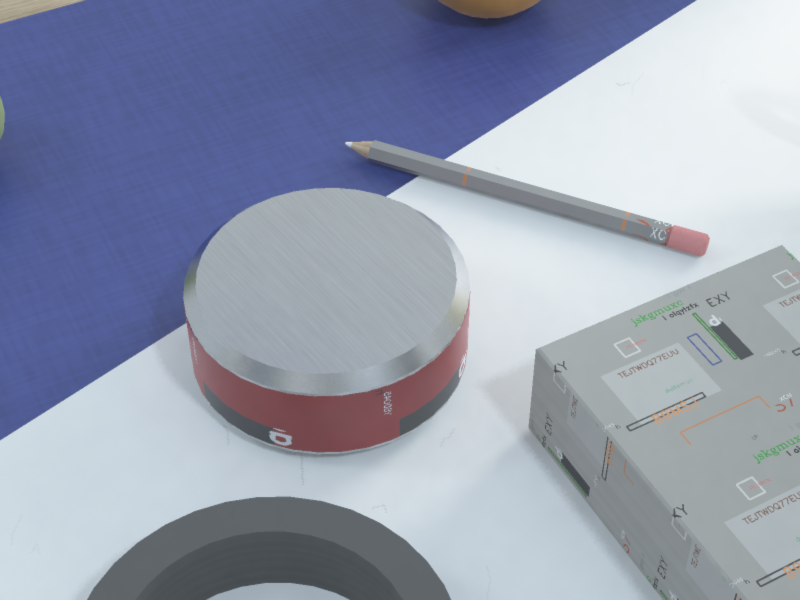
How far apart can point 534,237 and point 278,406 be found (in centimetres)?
12.5

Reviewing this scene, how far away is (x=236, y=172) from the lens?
21.53 inches

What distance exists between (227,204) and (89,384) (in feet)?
0.29

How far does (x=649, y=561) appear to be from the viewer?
42.3 cm

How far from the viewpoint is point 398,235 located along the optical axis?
474 mm

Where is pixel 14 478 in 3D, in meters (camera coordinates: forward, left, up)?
(0.454, 0.112, -0.052)

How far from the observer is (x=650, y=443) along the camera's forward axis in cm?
41.6

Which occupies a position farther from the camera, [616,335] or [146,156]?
[146,156]

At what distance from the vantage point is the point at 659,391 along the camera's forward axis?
429mm

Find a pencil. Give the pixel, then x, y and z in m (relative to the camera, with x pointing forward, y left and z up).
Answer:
(535, 197), at (0.528, -0.046, 0.035)

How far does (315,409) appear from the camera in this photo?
1.444 ft

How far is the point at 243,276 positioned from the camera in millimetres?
462

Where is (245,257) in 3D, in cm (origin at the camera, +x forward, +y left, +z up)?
(46.7, 4.6, 1.3)

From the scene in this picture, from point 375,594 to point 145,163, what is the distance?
0.20m

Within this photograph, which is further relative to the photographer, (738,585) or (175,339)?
(175,339)

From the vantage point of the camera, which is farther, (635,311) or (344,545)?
(635,311)

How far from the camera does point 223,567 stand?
41.9cm

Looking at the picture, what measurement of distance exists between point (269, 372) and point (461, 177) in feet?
0.42
